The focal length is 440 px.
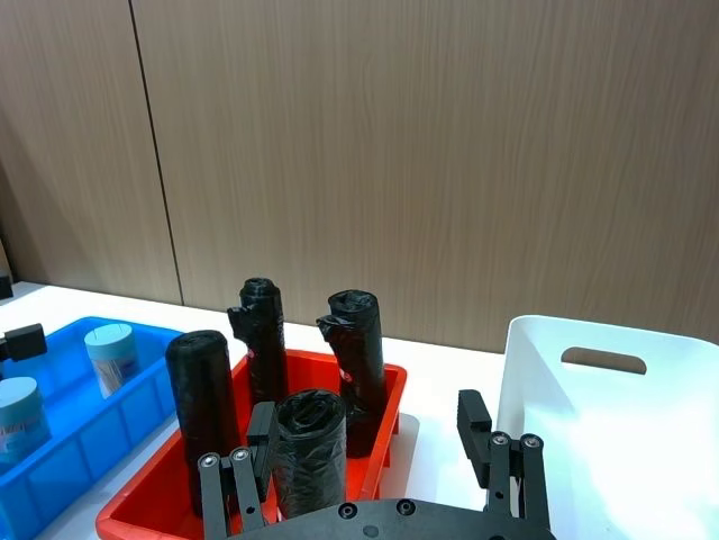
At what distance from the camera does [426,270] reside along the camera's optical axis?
600mm

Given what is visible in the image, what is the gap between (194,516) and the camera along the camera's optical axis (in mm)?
366

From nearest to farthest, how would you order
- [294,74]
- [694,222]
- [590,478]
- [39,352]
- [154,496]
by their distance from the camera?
[39,352] → [154,496] → [590,478] → [694,222] → [294,74]

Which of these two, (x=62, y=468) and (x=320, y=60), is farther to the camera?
(x=320, y=60)

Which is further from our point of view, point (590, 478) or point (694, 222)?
point (694, 222)

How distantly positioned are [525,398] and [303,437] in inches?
13.24

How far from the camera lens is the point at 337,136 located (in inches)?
22.54

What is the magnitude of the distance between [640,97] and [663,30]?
61mm

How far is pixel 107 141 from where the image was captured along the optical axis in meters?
0.680

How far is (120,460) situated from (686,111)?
2.192 feet

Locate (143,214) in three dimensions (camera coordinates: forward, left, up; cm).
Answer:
(71.1, 34.5, 9.0)

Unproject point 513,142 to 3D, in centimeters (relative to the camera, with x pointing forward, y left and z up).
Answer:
(51.0, -18.2, 14.8)

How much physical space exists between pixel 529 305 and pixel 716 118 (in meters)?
0.275

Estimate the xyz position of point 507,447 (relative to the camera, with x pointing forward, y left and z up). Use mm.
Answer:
(134, -46, -54)

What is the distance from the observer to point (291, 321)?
0.699 metres

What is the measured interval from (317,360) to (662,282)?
1.342ft

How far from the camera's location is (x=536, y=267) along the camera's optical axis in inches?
21.75

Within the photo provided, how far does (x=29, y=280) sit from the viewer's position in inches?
33.35

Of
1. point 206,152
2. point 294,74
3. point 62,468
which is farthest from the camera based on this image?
point 206,152

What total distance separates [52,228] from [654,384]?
3.034 ft

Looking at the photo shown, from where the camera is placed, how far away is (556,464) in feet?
1.392

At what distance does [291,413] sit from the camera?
258mm
